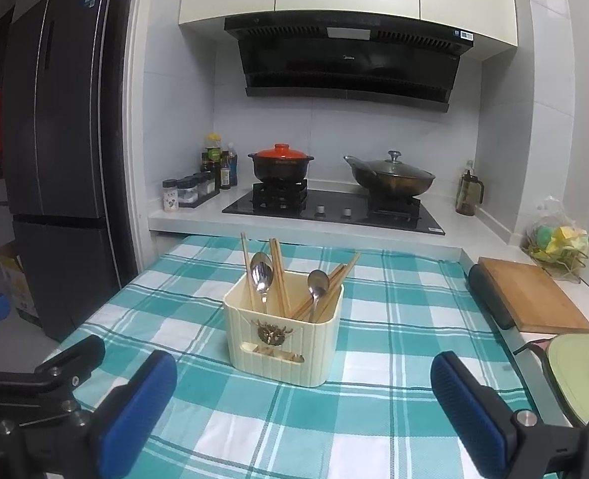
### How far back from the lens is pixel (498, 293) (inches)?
Roughly 21.5 inches from the viewpoint.

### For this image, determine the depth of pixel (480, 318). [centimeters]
About 58.0 centimeters.

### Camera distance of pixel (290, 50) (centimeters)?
Roughly 104.5 centimeters.

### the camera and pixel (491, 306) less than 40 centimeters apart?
No.

